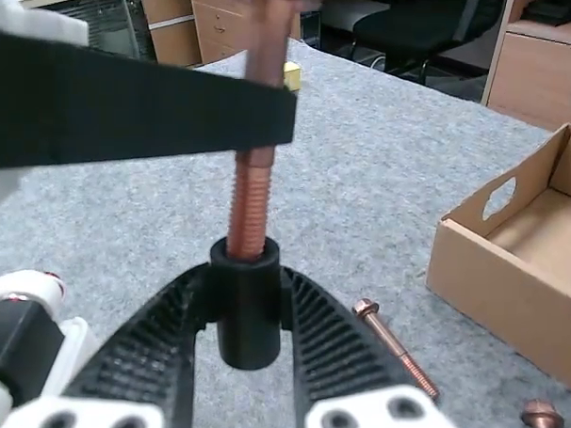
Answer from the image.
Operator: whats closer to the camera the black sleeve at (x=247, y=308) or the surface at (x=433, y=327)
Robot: black sleeve at (x=247, y=308)
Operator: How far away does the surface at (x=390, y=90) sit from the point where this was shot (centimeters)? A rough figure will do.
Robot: 57
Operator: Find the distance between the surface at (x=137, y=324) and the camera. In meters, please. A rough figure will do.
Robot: 0.10
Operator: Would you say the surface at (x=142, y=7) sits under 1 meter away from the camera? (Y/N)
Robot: N
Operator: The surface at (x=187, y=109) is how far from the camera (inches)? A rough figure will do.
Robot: 3
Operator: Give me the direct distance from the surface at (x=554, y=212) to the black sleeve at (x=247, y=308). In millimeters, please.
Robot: 336
